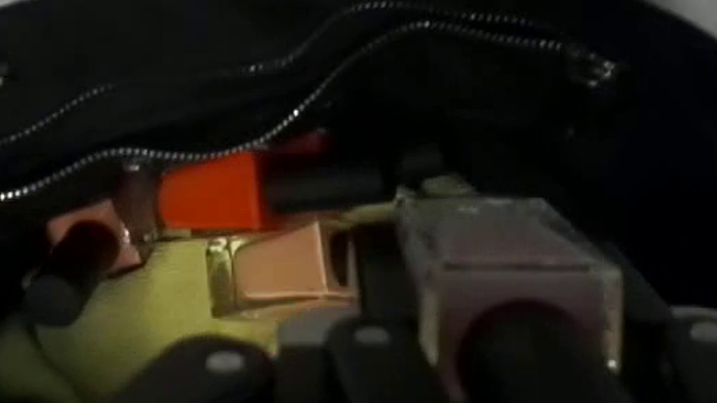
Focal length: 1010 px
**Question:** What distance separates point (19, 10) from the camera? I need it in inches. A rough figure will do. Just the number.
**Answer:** 9

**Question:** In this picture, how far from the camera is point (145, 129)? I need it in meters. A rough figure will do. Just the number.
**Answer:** 0.27

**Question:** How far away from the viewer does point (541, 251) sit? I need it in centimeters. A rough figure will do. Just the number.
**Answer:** 15

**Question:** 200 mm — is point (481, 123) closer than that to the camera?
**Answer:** no

